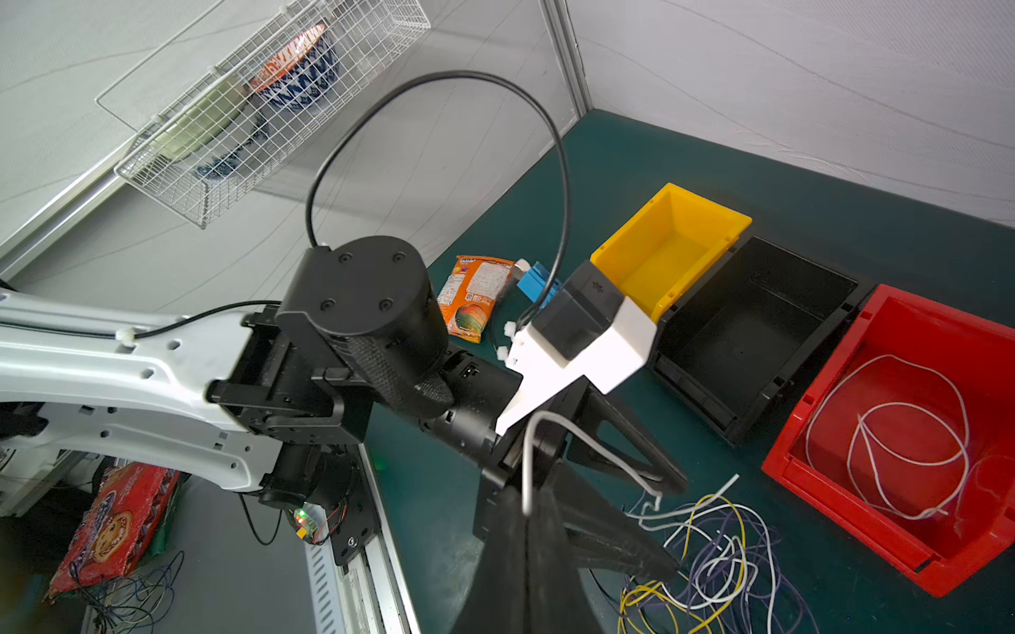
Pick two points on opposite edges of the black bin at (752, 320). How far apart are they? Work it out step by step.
True size: about 18.7 cm
Edge pixels: (681, 399), (810, 260)
Size in the image = sqrt((810 - 681)^2 + (399 - 260)^2) = 190 px
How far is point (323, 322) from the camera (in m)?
0.161
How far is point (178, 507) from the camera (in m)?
0.668
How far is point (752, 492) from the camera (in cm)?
34.5
